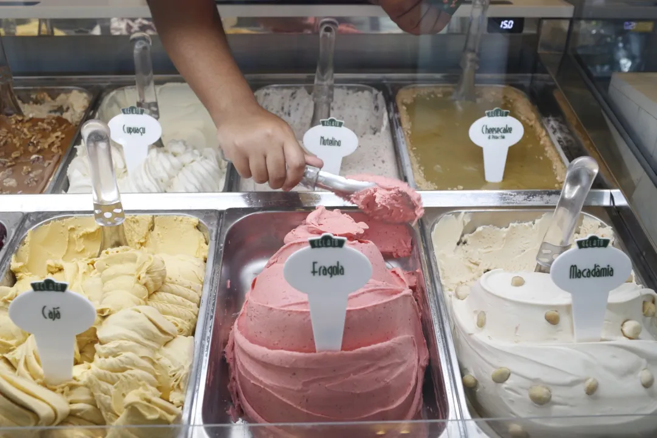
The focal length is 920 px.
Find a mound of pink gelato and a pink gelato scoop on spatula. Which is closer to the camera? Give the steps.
Mound of pink gelato: at (334, 375), depth ≈ 72.1 cm
Pink gelato scoop on spatula: at (370, 194), depth ≈ 90.2 cm
Compare the depths: 72.1 < 90.2
Closer to the camera: mound of pink gelato
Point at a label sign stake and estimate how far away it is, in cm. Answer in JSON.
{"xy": [328, 284], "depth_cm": 67.7}
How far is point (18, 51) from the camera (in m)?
1.167
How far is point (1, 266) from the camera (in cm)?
85.0
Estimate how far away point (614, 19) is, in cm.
104.6
